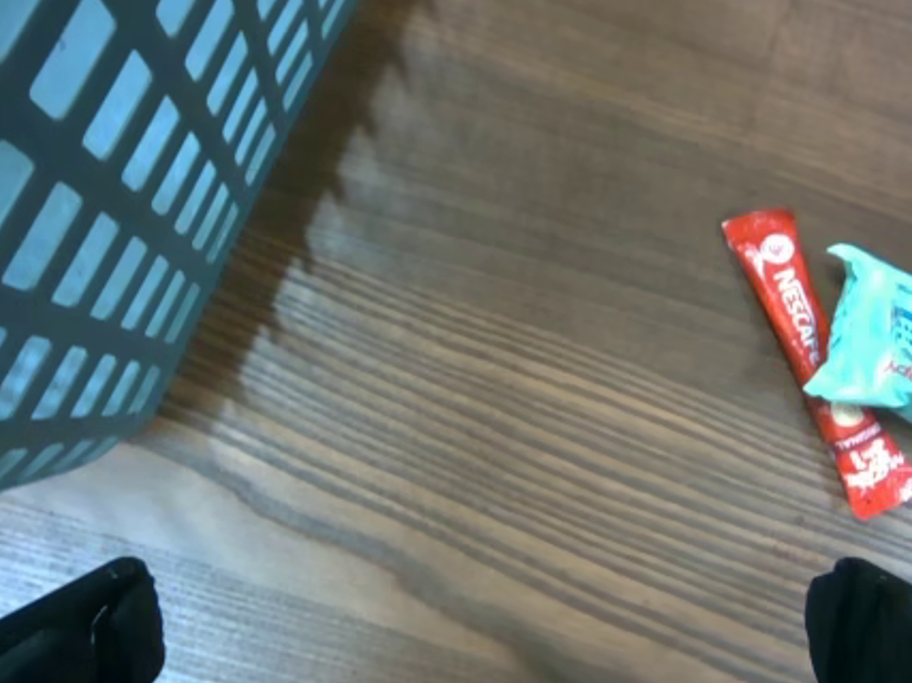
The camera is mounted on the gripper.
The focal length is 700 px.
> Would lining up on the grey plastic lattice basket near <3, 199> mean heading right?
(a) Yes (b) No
(b)
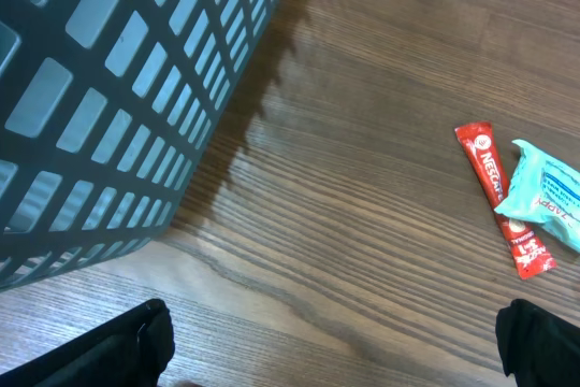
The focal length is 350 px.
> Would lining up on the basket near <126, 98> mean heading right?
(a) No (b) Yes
(a)
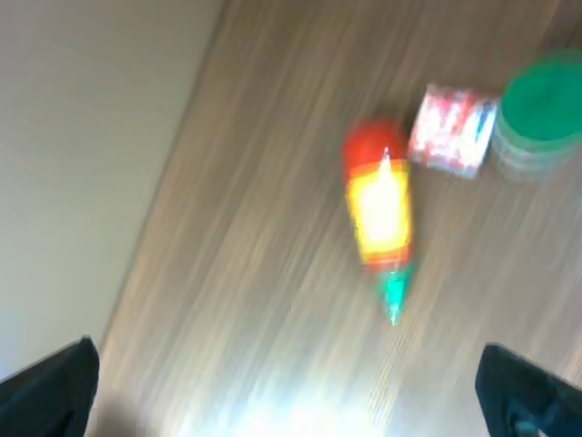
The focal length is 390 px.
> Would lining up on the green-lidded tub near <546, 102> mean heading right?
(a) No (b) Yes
(b)
